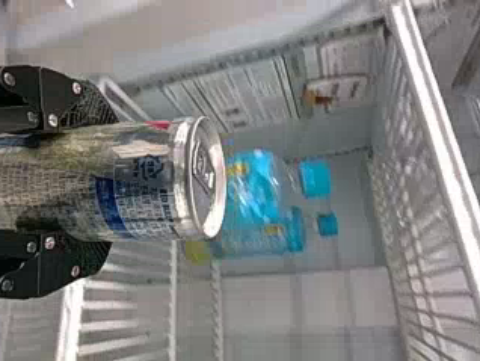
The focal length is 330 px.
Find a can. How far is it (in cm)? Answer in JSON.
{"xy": [121, 182], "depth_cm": 12.4}
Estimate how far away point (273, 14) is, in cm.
28.8
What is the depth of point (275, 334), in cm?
51.8
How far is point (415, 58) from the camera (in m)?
0.230
